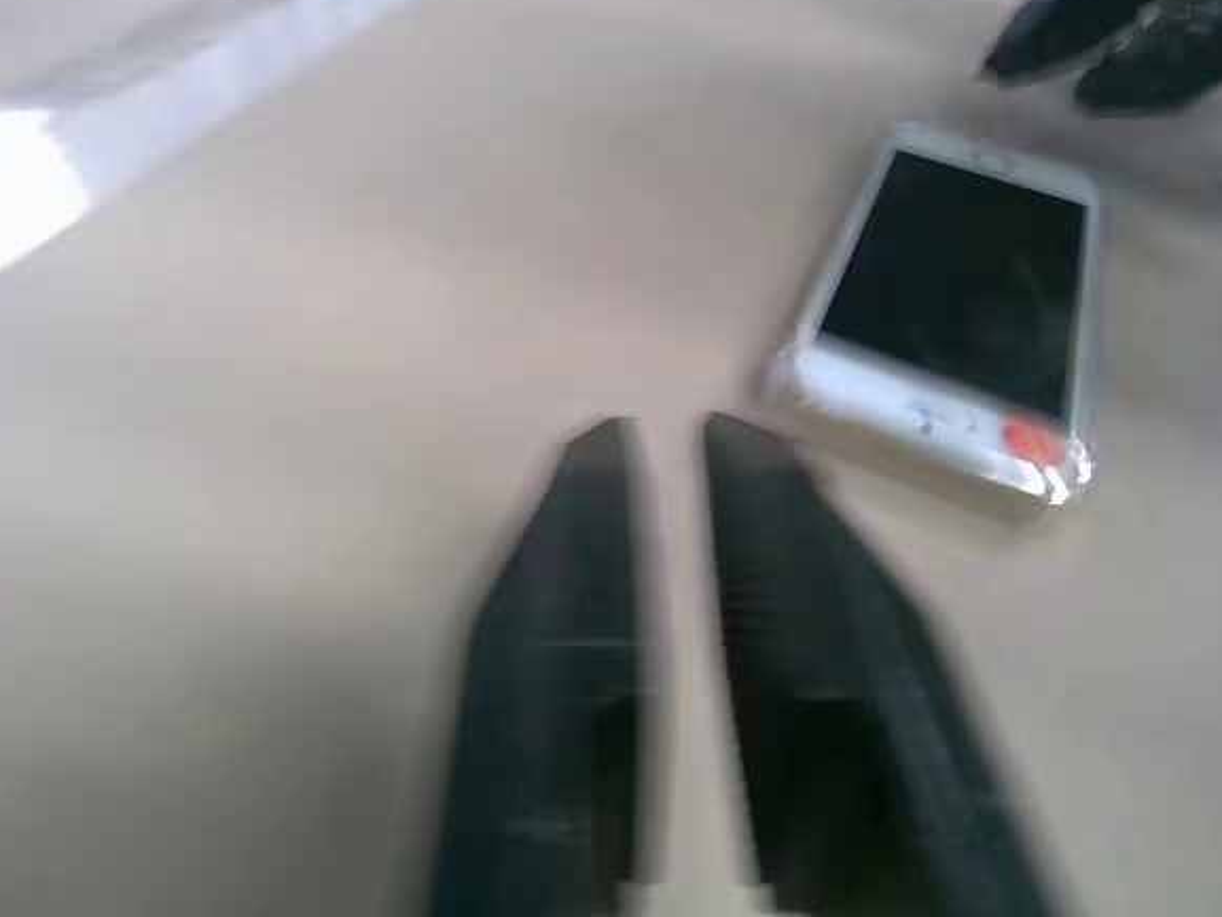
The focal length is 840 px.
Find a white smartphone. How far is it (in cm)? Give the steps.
Pixel: (945, 335)
Endpoints: (834, 245), (1097, 353)
Size in the image = √((1097 - 834)² + (353 - 245)²) = 284 px
Physical size ≈ 5.8 cm
Distance = focal length · physical size / size in the image = 840 · 5.8 / 284 = 17.2 cm
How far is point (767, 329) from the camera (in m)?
0.175
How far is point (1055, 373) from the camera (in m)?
0.165
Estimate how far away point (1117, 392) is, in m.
0.173
